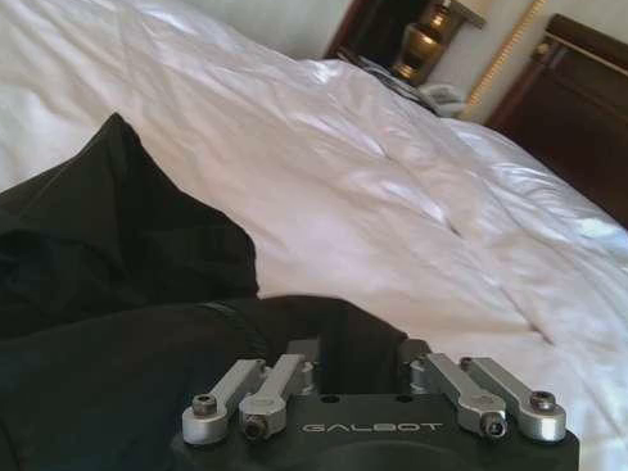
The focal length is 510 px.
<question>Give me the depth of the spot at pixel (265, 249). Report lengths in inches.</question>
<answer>23.7 in</answer>
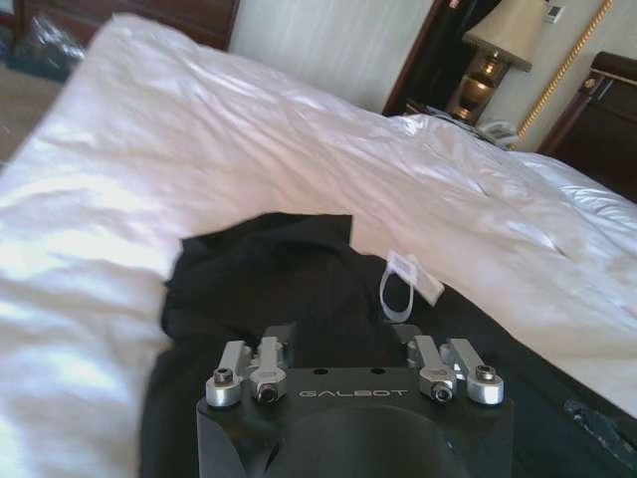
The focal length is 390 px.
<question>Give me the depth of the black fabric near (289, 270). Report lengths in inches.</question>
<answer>14.0 in</answer>
